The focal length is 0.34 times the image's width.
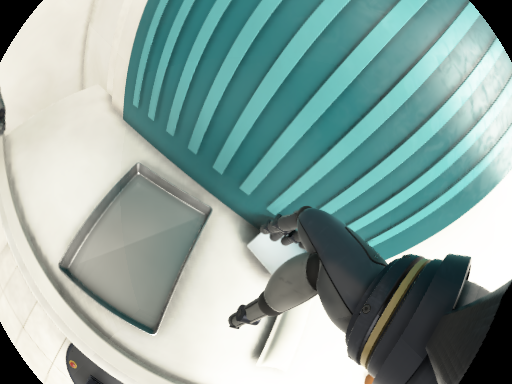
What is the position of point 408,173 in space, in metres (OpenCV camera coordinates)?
(0.273, -0.033, 0.223)

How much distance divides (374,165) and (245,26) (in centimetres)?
31.2

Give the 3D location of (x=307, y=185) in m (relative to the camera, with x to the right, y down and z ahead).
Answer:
(0.098, -0.012, 0.320)

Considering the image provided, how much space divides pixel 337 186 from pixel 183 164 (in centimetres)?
37.2

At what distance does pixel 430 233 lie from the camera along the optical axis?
10.08 inches

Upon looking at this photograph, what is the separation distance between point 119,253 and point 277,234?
307 mm

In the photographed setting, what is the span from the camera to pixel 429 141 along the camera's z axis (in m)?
0.17

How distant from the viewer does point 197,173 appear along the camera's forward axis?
42.5cm

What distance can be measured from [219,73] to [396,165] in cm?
34.2

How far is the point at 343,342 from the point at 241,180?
618 millimetres

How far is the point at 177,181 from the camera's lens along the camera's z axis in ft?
1.37

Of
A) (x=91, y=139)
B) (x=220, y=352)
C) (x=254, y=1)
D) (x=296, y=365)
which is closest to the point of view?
(x=254, y=1)

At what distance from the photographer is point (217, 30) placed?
19.8 centimetres

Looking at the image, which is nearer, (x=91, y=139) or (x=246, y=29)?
(x=246, y=29)

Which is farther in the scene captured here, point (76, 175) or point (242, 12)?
point (76, 175)

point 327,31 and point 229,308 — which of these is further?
point 229,308

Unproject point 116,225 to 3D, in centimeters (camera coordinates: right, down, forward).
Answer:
(-29.2, 7.0, 27.5)

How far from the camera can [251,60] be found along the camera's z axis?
0.22 meters

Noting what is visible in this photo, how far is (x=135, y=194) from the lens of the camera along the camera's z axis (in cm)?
33.4

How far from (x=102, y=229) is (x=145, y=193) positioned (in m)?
0.14

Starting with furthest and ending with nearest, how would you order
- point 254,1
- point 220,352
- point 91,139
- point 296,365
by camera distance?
point 91,139, point 296,365, point 220,352, point 254,1

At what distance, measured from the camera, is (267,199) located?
0.39 m

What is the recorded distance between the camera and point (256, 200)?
1.324 ft
